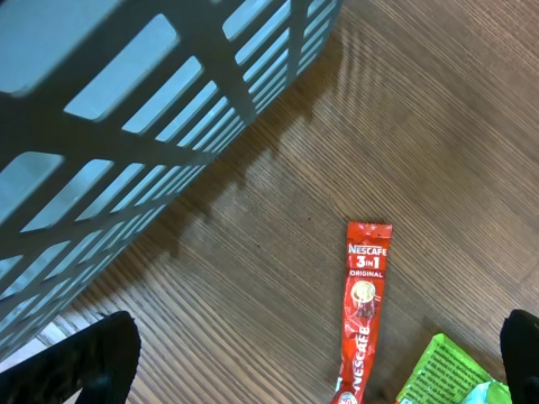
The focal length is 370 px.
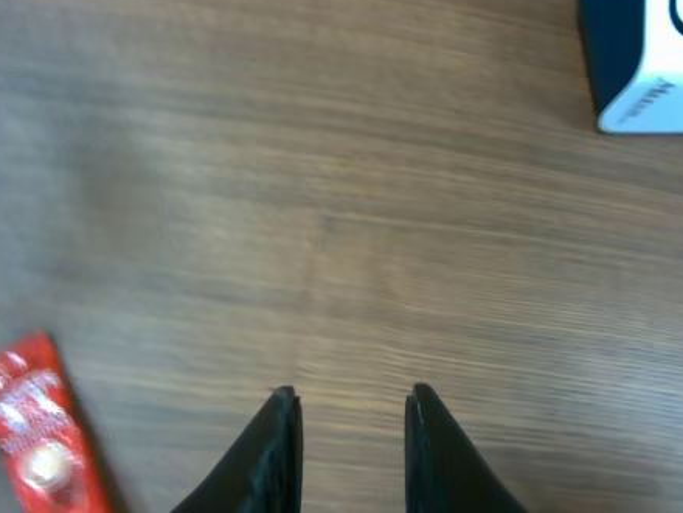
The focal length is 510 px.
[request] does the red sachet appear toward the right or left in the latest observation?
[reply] Left.
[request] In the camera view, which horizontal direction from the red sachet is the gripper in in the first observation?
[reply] Left.
